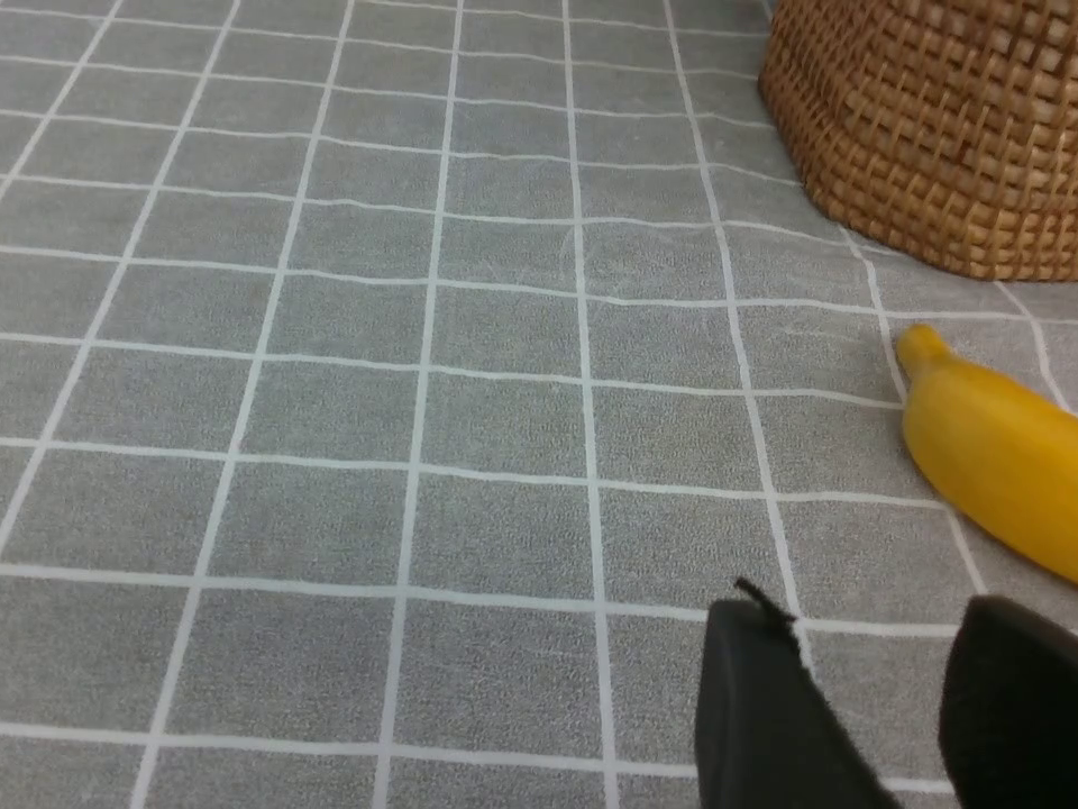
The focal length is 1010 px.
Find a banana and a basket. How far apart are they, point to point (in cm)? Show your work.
Banana: pixel (1038, 484), depth ≈ 24.2 cm
Basket: pixel (981, 135), depth ≈ 31.1 cm
Gap across the image ≈ 10.4 cm
Depth gap = 31.1 − 24.2 = 6.9 cm
Distance = √(gap across the image² + depth gap²) = √(10.4² + 6.9²) = 12.5 cm
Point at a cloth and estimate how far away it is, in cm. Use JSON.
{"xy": [308, 394], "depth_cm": 27.7}
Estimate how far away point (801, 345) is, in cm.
30.7
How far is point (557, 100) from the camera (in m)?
0.404
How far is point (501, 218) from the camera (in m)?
0.345
